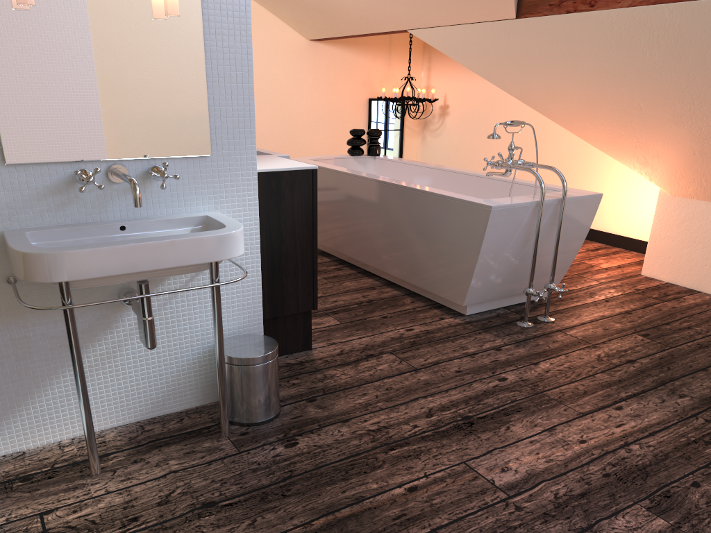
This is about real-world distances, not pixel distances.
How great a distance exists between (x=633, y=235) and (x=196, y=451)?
3891 millimetres

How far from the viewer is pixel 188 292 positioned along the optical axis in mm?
2170

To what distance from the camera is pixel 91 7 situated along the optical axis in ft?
5.71

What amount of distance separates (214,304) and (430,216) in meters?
1.64

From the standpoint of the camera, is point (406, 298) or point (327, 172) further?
point (327, 172)

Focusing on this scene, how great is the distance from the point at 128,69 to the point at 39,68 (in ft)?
0.78

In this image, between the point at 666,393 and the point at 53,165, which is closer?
the point at 53,165

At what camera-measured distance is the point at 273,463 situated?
6.61 ft

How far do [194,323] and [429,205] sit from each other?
4.94ft

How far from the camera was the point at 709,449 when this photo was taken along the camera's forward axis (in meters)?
2.14

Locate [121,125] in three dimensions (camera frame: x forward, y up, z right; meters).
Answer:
(1.87, 0.50, -0.71)

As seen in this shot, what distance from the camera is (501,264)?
312 cm

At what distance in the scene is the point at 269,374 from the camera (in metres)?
2.18

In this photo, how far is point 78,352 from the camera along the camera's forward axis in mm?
1714

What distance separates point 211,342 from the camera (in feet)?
7.50

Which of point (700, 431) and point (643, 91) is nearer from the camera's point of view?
point (700, 431)

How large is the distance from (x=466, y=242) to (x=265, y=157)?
1053mm

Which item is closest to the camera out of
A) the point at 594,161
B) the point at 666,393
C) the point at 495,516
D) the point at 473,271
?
the point at 495,516

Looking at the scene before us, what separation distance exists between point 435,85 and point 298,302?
14.4ft

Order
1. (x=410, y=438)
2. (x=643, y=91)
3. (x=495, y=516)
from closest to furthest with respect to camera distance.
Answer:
(x=495, y=516)
(x=410, y=438)
(x=643, y=91)

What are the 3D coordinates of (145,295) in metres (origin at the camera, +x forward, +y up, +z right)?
(1.73, -0.01, -0.59)

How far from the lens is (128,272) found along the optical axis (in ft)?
5.55

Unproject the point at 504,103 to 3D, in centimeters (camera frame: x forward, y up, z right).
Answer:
(562, 172, 136)
